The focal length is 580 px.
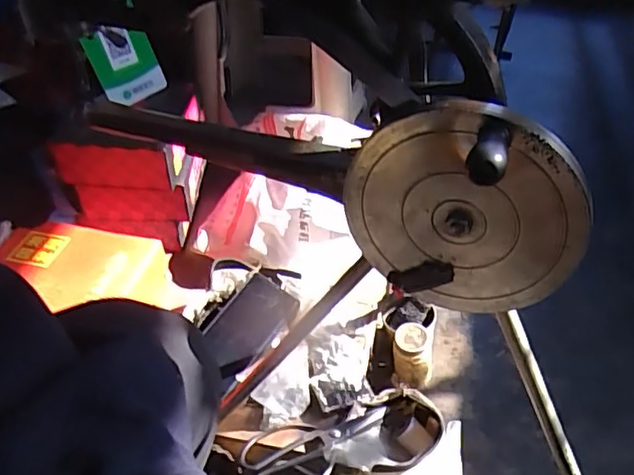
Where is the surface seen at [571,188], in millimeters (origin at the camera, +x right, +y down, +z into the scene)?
(155, -30, 347)

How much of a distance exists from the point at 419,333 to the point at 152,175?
0.43 metres

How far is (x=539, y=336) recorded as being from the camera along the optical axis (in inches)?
31.79

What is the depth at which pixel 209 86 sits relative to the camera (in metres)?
0.93

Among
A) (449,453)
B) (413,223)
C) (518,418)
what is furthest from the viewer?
(518,418)

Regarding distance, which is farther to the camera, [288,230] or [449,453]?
[288,230]

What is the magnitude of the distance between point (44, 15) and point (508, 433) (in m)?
0.66

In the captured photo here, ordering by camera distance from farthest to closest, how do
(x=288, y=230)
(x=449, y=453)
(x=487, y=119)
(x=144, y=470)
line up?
(x=288, y=230)
(x=449, y=453)
(x=487, y=119)
(x=144, y=470)

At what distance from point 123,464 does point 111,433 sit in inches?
0.57

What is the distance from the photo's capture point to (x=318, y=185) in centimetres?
44.9

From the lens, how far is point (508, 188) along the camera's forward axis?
369 millimetres

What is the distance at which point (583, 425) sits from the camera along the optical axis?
721 mm

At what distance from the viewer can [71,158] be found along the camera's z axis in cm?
82.4

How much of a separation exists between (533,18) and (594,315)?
2.732ft

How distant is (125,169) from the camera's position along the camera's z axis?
82.4cm

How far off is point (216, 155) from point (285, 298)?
0.929ft

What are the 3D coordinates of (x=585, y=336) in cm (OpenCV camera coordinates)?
(39.3, 14.5, 83.3)

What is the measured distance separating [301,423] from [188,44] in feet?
1.92

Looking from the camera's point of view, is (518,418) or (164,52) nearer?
(518,418)

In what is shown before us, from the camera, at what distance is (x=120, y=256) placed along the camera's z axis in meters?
0.80

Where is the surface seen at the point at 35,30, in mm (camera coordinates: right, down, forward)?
(-213, -157, 453)

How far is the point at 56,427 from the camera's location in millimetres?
264

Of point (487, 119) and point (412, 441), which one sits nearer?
point (487, 119)
